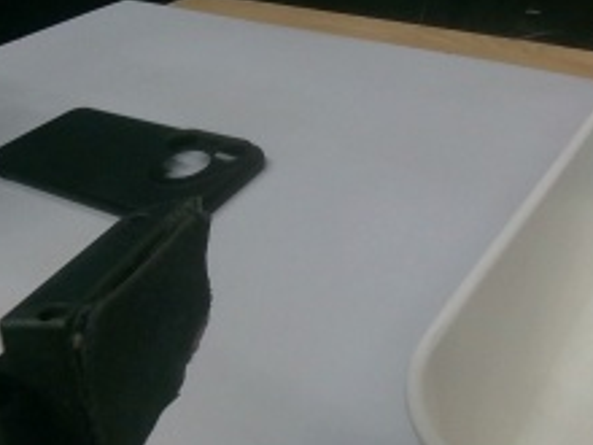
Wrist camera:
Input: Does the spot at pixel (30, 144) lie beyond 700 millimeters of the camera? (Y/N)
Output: N
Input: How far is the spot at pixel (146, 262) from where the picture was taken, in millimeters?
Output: Close to 79 millimeters.
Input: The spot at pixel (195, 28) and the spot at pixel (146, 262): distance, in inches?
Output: About 20.7 inches.
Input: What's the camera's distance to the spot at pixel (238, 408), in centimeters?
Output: Around 21.9 centimeters.
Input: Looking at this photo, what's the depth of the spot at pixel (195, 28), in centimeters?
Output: I'd say 56.3 centimeters.
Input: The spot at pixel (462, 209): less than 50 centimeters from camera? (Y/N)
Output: Y
